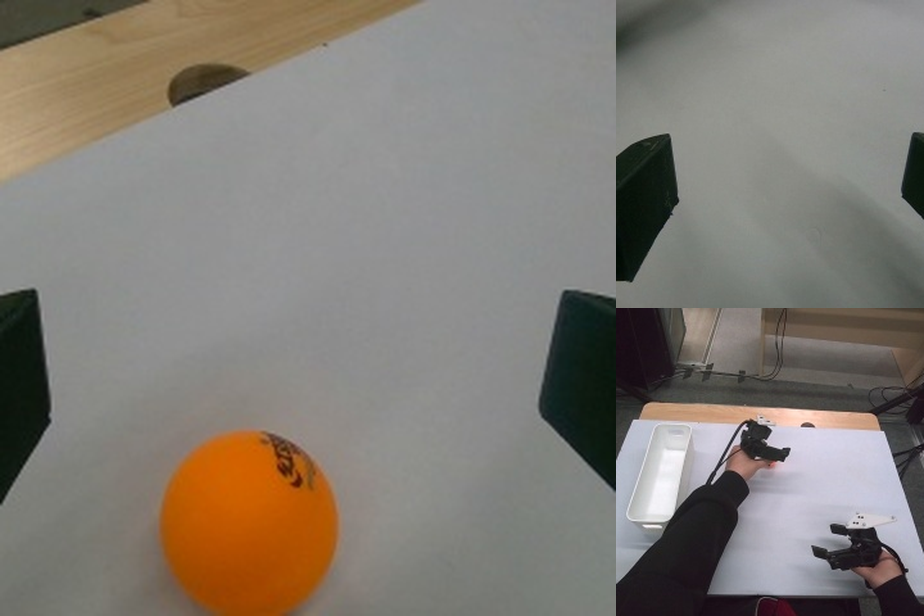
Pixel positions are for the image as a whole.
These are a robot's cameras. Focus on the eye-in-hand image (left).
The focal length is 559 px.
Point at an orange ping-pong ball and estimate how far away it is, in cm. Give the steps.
Position in the image: (250, 522)
Endpoints: (160, 523), (337, 523)
Apparent span = 337 − 160 = 177 px
Actual span ≈ 3.9 cm
Depth = focal length × actual span ÷ apparent span = 559 × 3.9 ÷ 177 = 12.3 cm
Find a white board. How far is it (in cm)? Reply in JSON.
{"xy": [466, 193], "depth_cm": 22.5}
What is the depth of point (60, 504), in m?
0.147
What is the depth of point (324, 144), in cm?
23.3
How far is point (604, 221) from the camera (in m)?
0.224
